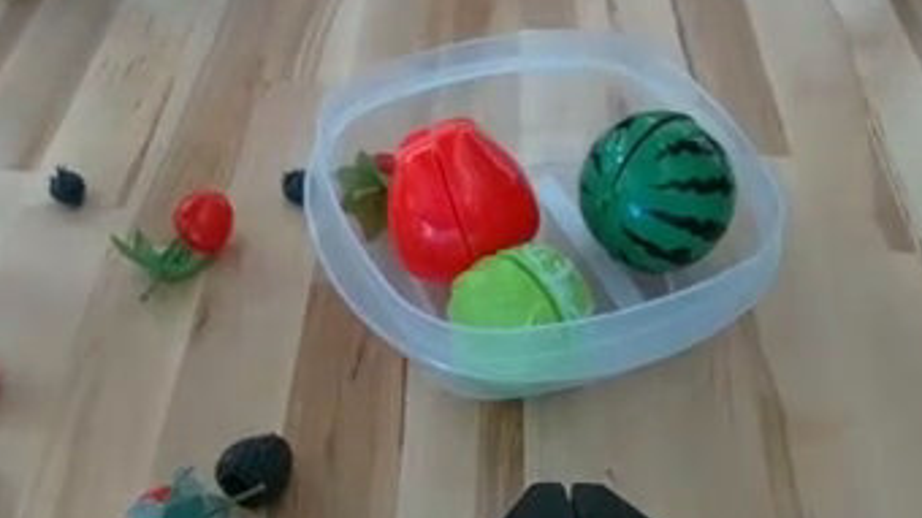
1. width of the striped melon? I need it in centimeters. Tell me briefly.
About 5.6 cm across.
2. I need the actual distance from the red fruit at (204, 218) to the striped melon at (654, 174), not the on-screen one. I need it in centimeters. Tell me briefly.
Around 18.4 cm, point to point.
